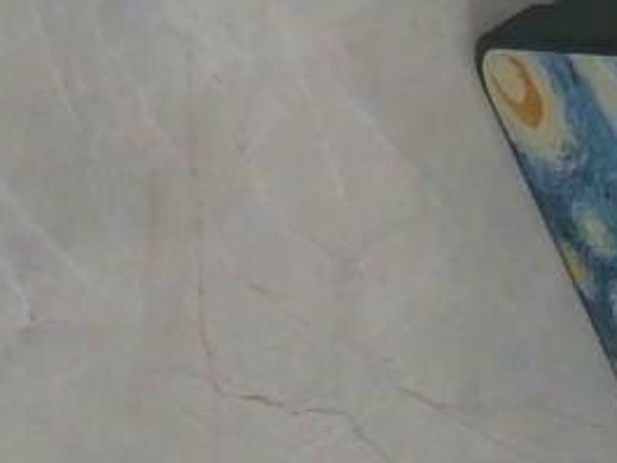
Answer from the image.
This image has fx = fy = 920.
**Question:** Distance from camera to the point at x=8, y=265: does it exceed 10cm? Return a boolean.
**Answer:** True

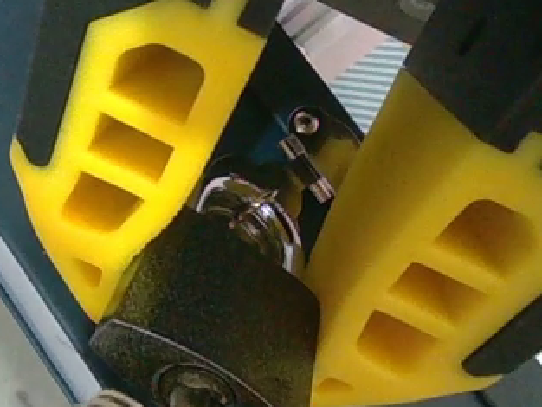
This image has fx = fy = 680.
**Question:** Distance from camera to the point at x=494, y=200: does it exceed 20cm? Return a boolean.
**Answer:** False

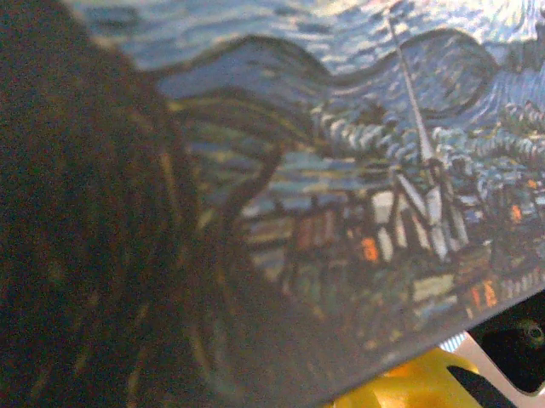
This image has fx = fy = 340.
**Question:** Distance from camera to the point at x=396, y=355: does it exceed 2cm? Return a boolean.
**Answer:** True

